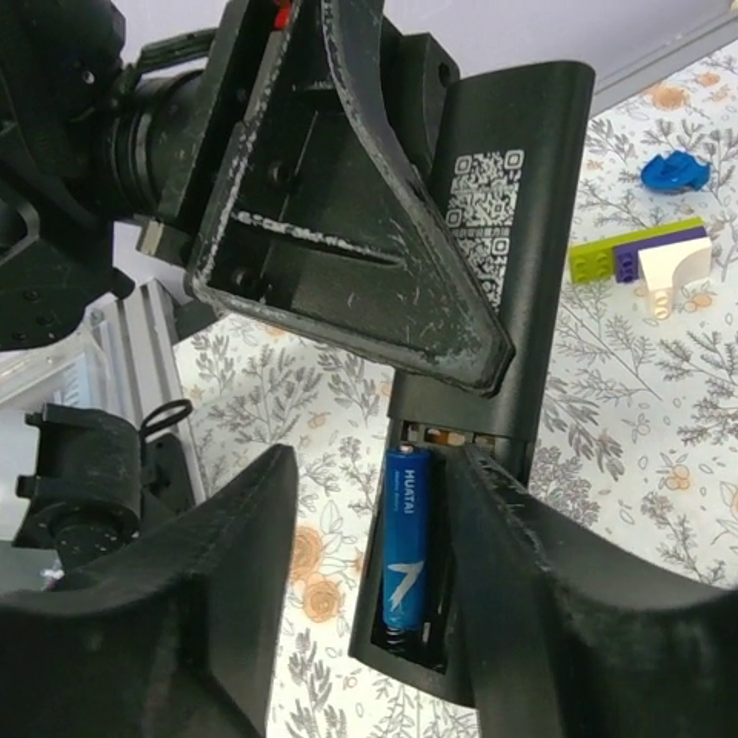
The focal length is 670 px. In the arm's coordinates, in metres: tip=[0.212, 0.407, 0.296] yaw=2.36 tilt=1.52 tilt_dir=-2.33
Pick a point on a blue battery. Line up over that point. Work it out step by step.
Blue battery: at (408, 462)
Going straight down, the gripper lands at: (380, 470)
Error right in the picture ~ 0.007 m
Error up in the picture ~ 0.000 m
Picture right, in the arm's axes = (cos(yaw), sin(yaw)) = (cos(2.36), sin(2.36)) = (-0.710, 0.704)
Picture up, in the arm's axes = (-sin(yaw), cos(yaw)) = (-0.704, -0.710)
Move = error right * picture right + error up * picture up = 0.007 * (-0.710, 0.704) + 0.000 * (-0.704, -0.710) = (-0.005, 0.005) m
New position = tip + move = (0.212, 0.407) + (-0.005, 0.005) = (0.207, 0.412) m
Length of the move = sqrt((-0.005)**2 + 0.005**2) = 0.007 m
Already lined up (within 0.02 m)? 0.007 < 0.02, so yes
